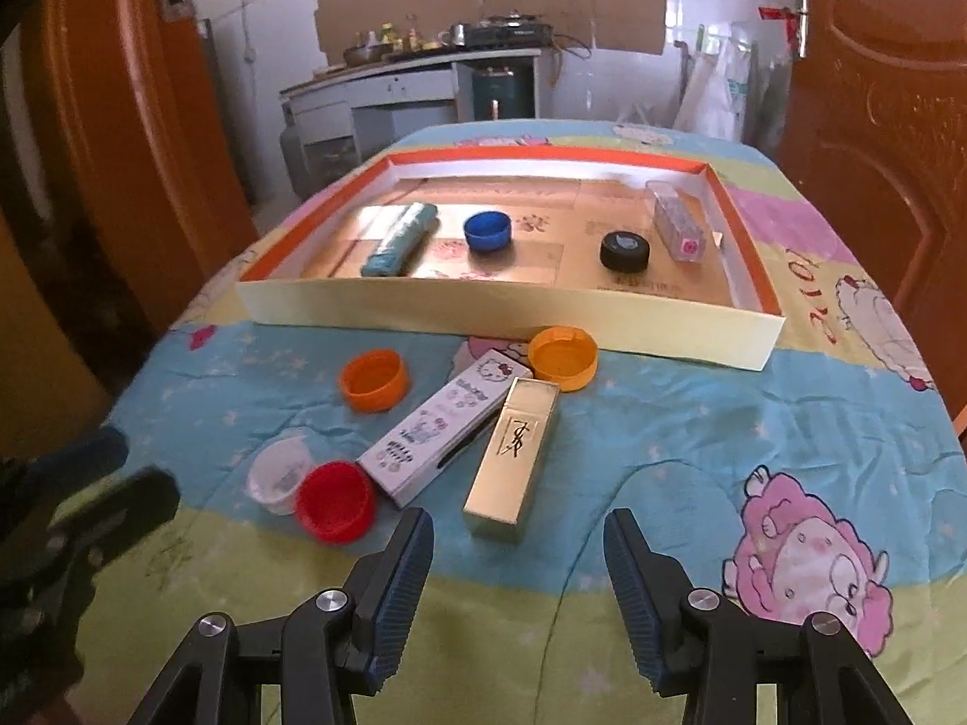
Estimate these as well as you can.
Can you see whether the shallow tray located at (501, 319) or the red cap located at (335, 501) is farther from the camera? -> The shallow tray lies farther out.
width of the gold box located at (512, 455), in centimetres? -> Around 1.9 cm across.
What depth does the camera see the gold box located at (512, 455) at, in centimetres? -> Close to 14.2 cm.
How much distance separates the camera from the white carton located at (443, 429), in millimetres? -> 158 mm or so.
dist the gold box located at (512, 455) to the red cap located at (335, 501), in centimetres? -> That's roughly 7.0 cm.
